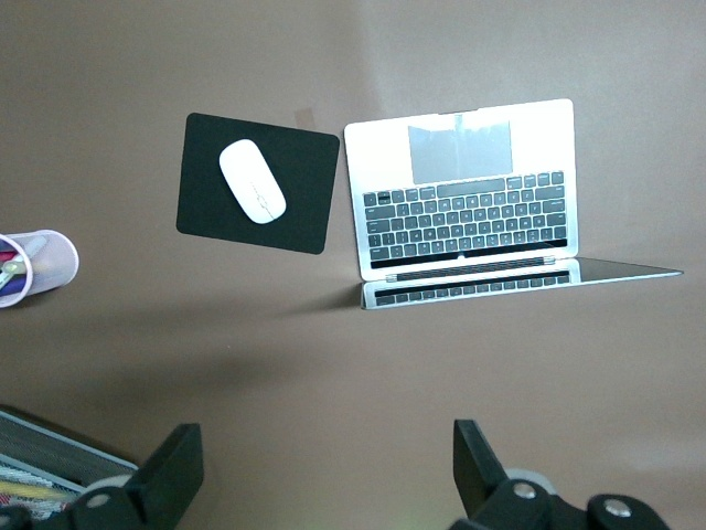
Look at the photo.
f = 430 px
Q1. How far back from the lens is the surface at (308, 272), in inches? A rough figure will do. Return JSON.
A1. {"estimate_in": 23}

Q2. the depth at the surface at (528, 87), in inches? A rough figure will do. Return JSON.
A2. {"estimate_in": 22}

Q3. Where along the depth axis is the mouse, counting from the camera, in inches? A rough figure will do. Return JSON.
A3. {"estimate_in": 22}

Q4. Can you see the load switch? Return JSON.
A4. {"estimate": false}

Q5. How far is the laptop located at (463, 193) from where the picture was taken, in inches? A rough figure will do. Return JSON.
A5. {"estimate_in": 23}

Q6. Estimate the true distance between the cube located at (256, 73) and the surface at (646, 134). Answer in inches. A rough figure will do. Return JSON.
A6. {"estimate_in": null}

